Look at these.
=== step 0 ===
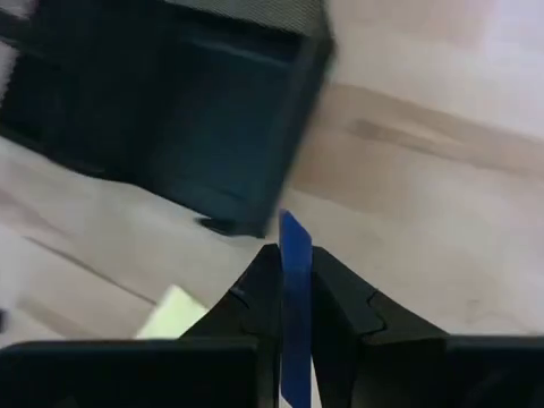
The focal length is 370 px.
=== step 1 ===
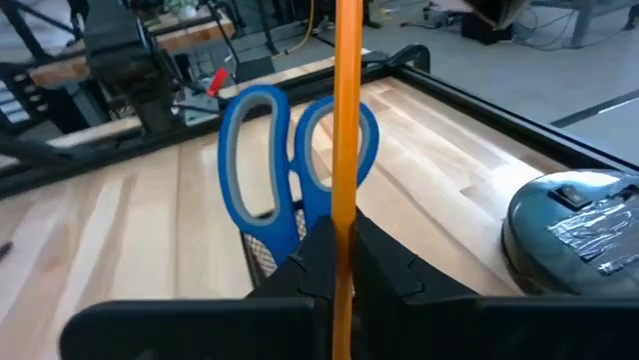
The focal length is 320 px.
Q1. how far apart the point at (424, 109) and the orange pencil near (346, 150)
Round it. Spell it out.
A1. thirty-six centimetres

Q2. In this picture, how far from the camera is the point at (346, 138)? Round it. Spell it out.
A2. ten centimetres

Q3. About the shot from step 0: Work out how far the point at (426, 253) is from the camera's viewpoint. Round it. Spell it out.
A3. seventeen centimetres

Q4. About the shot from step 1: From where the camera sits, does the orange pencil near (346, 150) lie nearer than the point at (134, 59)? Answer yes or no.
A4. yes

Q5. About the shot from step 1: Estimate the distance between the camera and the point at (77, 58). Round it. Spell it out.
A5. one hundred twenty-six centimetres

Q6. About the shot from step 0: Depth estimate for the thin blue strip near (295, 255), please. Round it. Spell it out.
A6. nine centimetres

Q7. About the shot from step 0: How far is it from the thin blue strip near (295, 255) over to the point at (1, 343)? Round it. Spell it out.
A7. twenty-four centimetres

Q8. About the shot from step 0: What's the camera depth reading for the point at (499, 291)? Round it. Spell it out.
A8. sixteen centimetres

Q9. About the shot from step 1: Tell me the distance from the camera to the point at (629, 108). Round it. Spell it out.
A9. one hundred seventy-six centimetres

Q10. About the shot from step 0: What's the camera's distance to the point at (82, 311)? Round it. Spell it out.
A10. twenty-two centimetres

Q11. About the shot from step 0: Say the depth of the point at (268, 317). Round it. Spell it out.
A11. six centimetres

